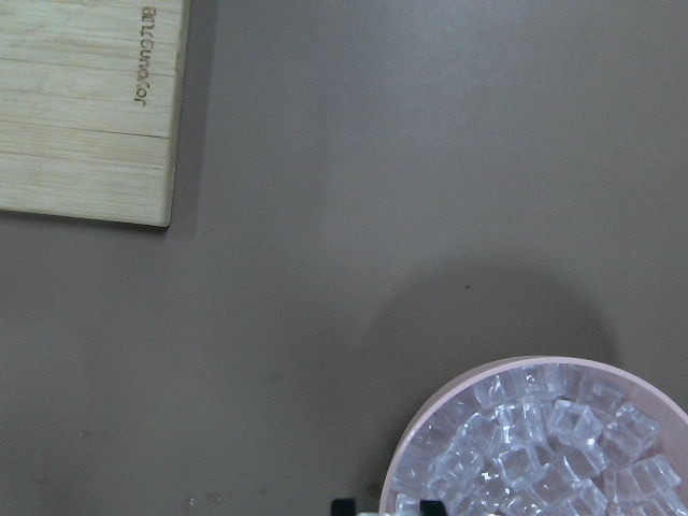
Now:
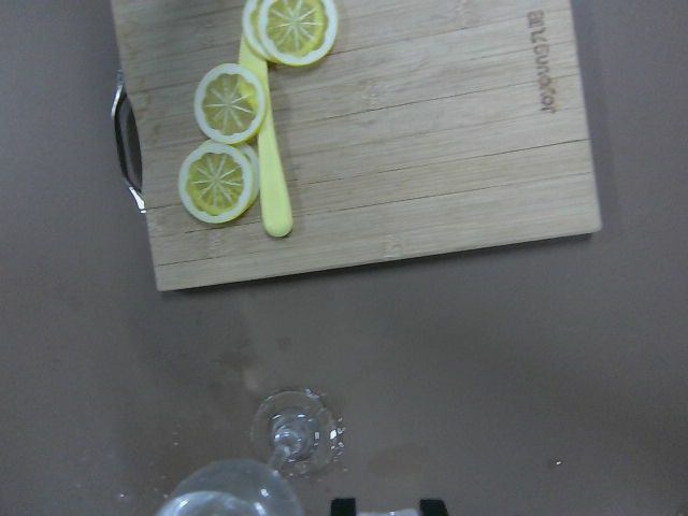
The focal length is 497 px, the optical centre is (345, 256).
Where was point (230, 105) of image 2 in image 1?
out of view
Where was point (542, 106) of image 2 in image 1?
[135, 97]
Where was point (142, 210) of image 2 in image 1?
out of view
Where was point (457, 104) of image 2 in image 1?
[61, 73]
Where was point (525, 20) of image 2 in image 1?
[139, 13]
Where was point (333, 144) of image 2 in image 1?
out of view
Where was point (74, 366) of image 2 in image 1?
out of view
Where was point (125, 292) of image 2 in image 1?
out of view
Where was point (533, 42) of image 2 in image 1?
[141, 35]
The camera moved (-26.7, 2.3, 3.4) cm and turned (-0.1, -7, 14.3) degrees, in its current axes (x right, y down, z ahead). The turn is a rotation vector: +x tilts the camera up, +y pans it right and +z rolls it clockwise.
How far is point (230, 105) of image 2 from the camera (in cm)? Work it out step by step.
In image 1: out of view, so can't triangulate
Depth ≈ 36.6 cm
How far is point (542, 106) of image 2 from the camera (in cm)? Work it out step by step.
In image 1: (135, 97)
Lens distortion: small
Without the rotation = (135, 97) rotated by (0.1, 7, -14.3) degrees = (172, 150)
Shift in x = 172 - 542 = -370 px
Pixels from centre = 172 - 345 = -173 px
Depth = (focal length × move right - pixels from centre × move ahead) / shift = (497 × (-26.7) - (-173) × 3.4) / (-370) = (-13269.9 - (-588.2)) / (-370) = -12681.7 / (-370) = 34.3 cm
